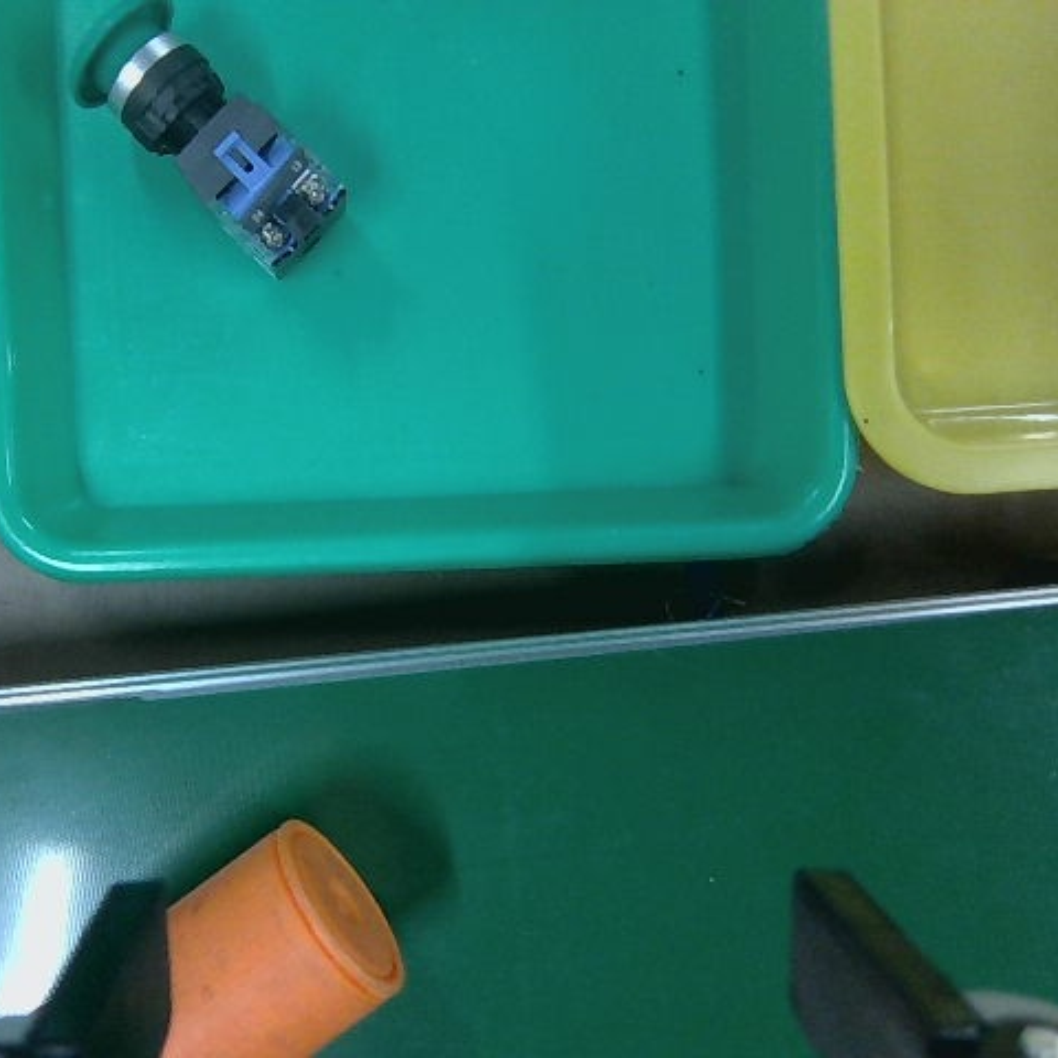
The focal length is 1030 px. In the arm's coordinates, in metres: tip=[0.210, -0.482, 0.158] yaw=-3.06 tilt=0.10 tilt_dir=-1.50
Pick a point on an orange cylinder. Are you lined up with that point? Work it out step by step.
Orange cylinder: pixel (287, 957)
Spot straight below the gripper: (445, 757)
Gap right in the image ≈ -0.037 m
Gap up in the image ≈ -0.037 m
Image right, in the arm's axes = (cos(yaw), sin(yaw)) = (cos(-3.06), sin(-3.06)) = (-0.997, -0.082)
Image up, in the arm's axes = (-sin(yaw), cos(yaw)) = (0.082, -0.997)
Move = gap right × image right + gap up × image up = -0.037 × (-0.997, -0.082) + (-0.037) × (0.082, -0.997) = (0.034, 0.040) m
Goal = tip + move = (0.210, -0.482) + (0.034, 0.040) = (0.244, -0.442) m
Length of the move = √(0.034² + 0.040²) = 0.052 m
Lined up (within 0.02 m)? 0.052 ≥ 0.02, so no
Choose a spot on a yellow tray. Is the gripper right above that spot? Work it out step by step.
Yellow tray: pixel (962, 98)
Spot straight below the gripper: (445, 757)
Gap right in the image ≈ 0.163 m
Gap up in the image ≈ 0.184 m
Image right, in the arm's axes = (cos(yaw), sin(yaw)) = (cos(-3.06), sin(-3.06)) = (-0.997, -0.082)
Image up, in the arm's axes = (-sin(yaw), cos(yaw)) = (0.082, -0.997)
Move = gap right × image right + gap up × image up = 0.163 × (-0.997, -0.082) + 0.184 × (0.082, -0.997) = (-0.147, -0.197) m
Goal = tip + move = (0.210, -0.482) + (-0.147, -0.197) = (0.063, -0.679) m
Length of the move = √((-0.147)² + (-0.197)²) = 0.246 m
Lined up (within 0.02 m)? 0.246 ≥ 0.02, so no
